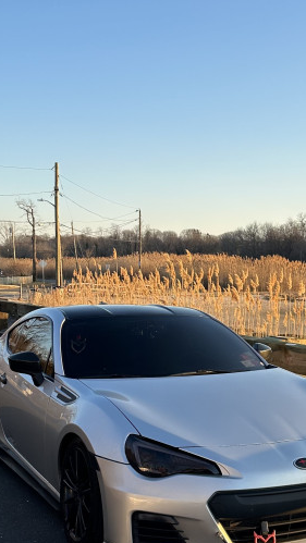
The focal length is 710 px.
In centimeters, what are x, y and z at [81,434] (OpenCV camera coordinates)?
(-41, 94, 406)

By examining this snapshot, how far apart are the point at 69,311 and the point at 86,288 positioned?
1075 centimetres

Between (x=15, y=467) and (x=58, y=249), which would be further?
(x=58, y=249)

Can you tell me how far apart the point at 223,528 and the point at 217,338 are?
2222 mm

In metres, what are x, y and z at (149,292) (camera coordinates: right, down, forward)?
(-0.06, 0.44, 14.60)

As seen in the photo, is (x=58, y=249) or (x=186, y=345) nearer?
(x=186, y=345)

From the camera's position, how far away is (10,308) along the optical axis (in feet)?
52.9

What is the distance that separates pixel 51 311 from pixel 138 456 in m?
2.36

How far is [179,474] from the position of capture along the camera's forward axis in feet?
11.4

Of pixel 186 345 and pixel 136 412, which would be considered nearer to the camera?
pixel 136 412

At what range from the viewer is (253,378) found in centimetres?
472

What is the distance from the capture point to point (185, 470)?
347 centimetres

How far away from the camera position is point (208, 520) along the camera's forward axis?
10.9ft

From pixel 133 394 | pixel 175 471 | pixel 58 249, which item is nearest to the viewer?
pixel 175 471

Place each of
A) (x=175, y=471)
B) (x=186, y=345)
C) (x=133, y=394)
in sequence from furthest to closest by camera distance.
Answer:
(x=186, y=345) → (x=133, y=394) → (x=175, y=471)

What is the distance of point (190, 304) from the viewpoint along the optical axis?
13.6m

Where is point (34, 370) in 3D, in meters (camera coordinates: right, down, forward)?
(-0.83, 0.70, 5.02)

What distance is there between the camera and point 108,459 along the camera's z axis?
147 inches

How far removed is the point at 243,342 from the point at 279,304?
9.85 meters

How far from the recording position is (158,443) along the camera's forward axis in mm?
3641

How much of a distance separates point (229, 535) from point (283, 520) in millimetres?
280

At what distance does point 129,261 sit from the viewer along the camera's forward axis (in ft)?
148

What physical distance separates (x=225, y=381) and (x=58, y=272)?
38.1 m
